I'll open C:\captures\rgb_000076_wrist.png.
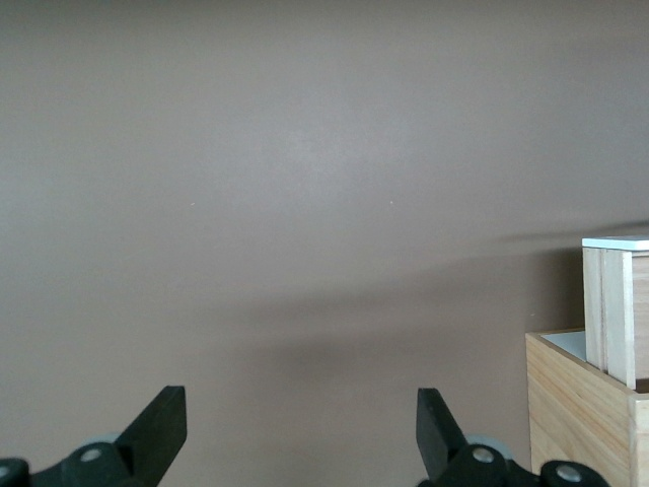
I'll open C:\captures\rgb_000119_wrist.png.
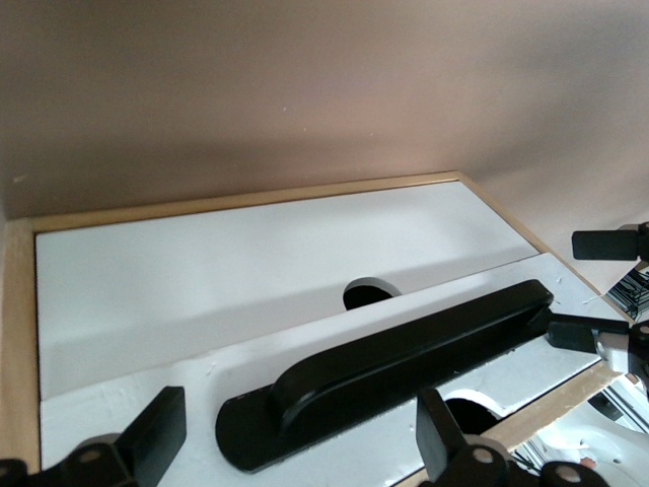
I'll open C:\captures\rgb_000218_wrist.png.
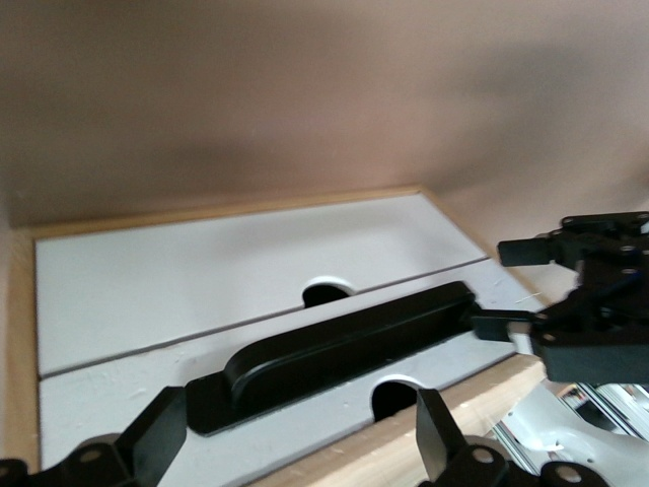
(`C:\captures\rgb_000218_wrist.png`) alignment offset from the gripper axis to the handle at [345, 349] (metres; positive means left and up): -0.020, 0.003
